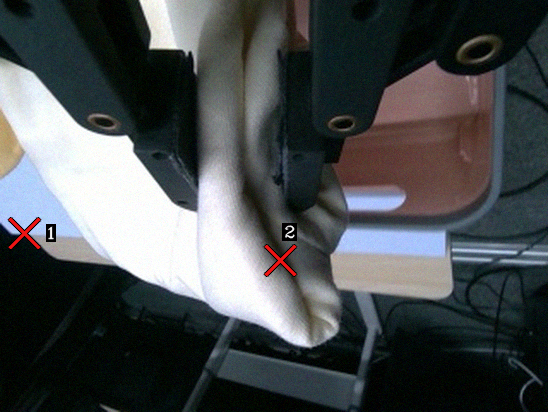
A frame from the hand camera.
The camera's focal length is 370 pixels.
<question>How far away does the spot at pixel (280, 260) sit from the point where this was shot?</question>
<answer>0.093 meters.</answer>
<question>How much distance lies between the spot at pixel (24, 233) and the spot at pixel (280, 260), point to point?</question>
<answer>0.786 meters.</answer>
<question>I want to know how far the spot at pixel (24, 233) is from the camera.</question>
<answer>0.715 meters.</answer>
